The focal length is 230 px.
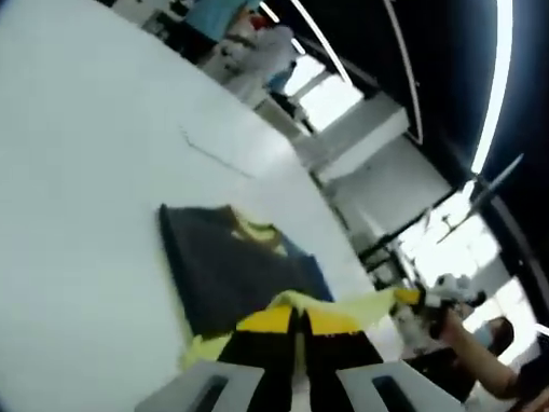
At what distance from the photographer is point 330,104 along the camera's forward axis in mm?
4914

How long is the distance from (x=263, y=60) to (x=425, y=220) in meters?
1.81

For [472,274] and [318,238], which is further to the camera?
[472,274]

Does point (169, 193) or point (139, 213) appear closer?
point (139, 213)

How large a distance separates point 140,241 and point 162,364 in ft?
0.39

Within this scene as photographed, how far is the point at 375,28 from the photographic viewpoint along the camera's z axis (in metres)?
2.56

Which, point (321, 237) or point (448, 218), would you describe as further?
point (448, 218)

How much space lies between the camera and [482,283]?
2.76 metres

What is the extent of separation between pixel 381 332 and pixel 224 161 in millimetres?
621

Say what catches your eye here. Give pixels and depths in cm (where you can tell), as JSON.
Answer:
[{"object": "white table", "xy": [62, 206]}, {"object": "thin line marking", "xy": [215, 156], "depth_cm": 44.8}, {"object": "garment", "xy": [234, 265], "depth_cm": 27.9}]

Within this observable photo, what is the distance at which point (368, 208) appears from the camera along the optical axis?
4.39 metres

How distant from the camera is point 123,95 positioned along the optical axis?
30.2 centimetres

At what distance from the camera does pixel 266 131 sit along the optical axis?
1.02m

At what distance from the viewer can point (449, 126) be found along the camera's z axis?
9.269 feet

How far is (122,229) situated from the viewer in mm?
190

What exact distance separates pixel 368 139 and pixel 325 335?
14.539ft

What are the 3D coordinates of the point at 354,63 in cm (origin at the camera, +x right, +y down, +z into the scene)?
(173.5, -329.9, 427.2)

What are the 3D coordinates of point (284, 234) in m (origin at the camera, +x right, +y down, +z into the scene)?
(0.020, 0.059, 0.471)
